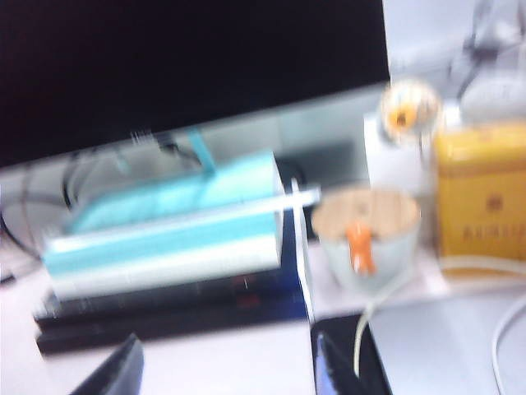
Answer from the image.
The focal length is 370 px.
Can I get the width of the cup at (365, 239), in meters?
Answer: 0.093
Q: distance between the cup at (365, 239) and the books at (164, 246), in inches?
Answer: 8.1
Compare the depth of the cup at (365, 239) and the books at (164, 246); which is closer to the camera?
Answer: cup
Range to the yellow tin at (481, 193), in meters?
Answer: 0.332
